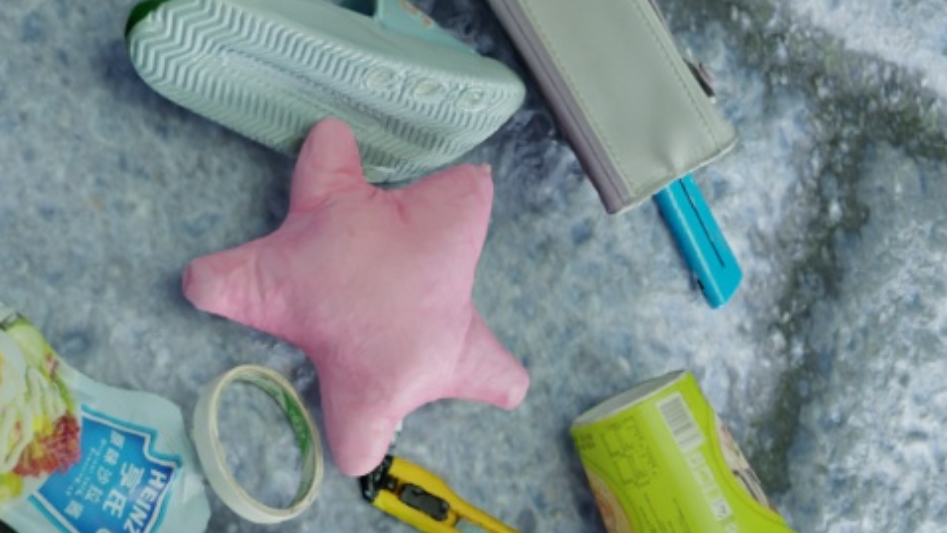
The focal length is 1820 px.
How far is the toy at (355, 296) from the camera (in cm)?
99.0
